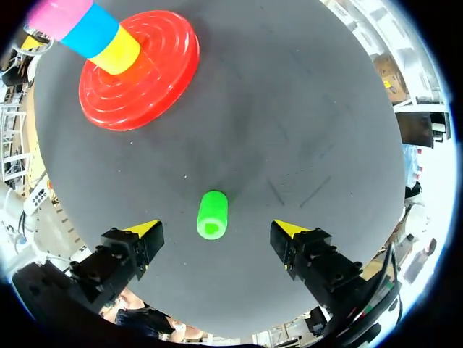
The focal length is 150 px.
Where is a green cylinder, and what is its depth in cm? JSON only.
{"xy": [211, 215], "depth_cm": 11.7}
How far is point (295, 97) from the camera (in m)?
0.142
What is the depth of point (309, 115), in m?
0.145
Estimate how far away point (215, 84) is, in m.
0.142
